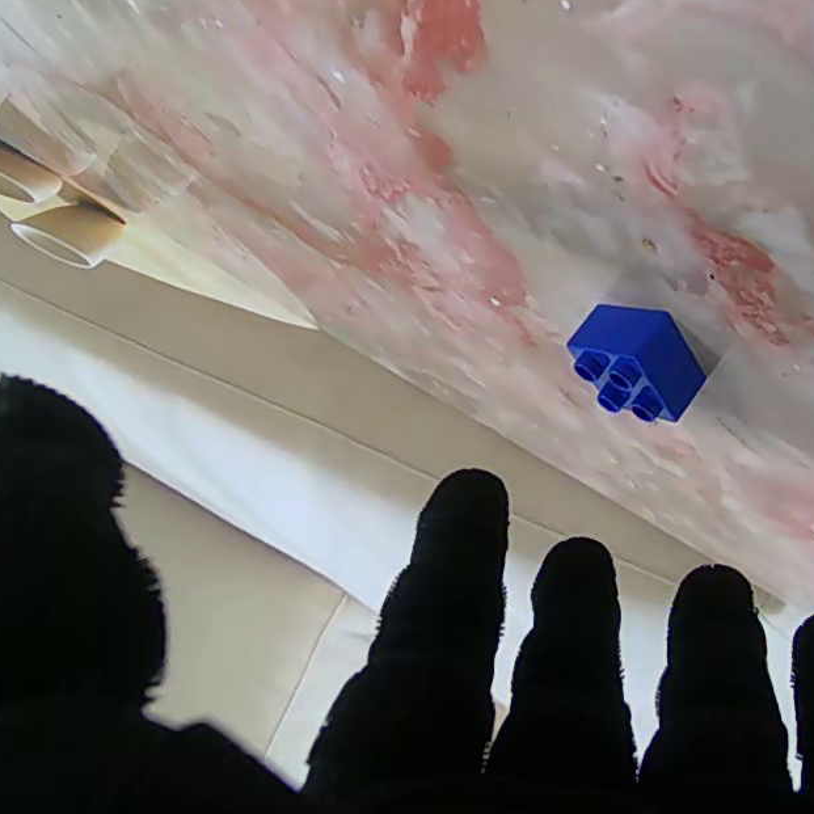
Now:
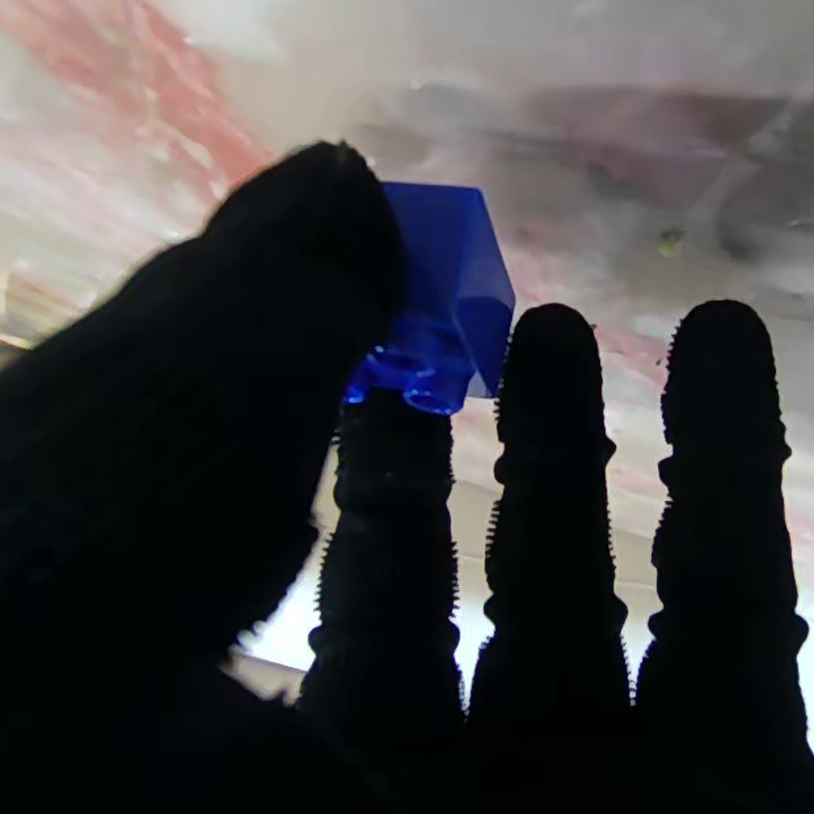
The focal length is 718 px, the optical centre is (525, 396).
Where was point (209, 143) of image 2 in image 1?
out of view
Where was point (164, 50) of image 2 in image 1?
out of view
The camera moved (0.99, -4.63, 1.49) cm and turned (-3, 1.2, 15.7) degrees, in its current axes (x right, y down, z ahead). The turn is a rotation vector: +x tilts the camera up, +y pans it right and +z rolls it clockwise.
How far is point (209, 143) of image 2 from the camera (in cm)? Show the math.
Match in image 1: out of view, so can't triangulate
Estimated depth ~ 14.6 cm
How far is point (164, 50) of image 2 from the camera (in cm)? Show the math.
Match in image 1: out of view, so can't triangulate
Estimated depth ~ 12.0 cm
